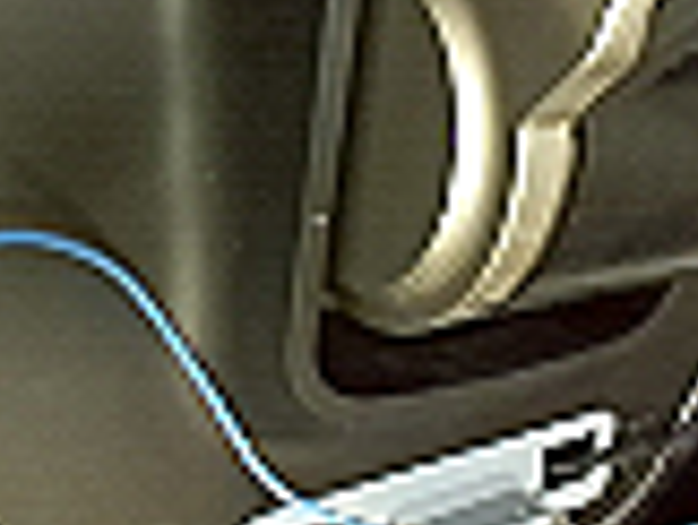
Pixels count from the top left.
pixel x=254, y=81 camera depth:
231 millimeters
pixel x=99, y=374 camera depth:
243 millimeters
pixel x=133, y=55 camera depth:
225 millimeters
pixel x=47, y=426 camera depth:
237 millimeters
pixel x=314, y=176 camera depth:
230 millimeters
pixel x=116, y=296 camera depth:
241 millimeters
